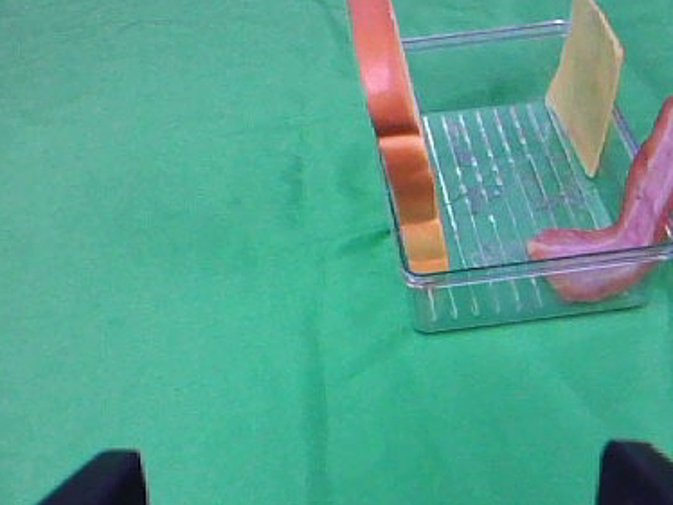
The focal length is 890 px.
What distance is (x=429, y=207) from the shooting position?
424 mm

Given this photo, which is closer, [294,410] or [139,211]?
[294,410]

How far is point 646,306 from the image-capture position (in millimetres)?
445

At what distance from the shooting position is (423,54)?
1.777ft

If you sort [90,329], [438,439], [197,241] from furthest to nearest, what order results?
[197,241], [90,329], [438,439]

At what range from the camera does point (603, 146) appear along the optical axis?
19.25 inches

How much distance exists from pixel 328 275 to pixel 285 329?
41 millimetres

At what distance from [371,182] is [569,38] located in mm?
139

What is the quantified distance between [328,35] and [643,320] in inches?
12.08

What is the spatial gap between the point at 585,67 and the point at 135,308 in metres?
0.277

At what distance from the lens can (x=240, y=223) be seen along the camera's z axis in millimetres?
506

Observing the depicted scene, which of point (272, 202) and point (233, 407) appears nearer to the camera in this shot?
point (233, 407)

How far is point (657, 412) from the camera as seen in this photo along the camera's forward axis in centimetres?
40.3

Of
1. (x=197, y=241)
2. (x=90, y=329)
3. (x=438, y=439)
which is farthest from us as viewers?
(x=197, y=241)

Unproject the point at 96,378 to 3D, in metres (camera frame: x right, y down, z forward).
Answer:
(-0.118, 0.062, 0.440)

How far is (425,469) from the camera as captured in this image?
39.3cm

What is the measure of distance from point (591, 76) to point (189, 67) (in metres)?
0.270

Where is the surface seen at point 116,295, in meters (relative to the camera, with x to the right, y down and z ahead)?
(-0.116, 0.023, 0.475)

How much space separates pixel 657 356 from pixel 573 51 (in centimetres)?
18.5

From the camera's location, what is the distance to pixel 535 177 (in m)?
0.514

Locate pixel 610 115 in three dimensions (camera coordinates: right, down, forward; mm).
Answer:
(146, -73, 470)

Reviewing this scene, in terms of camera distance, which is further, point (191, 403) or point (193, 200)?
point (193, 200)

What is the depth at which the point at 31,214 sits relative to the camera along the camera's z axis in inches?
20.54
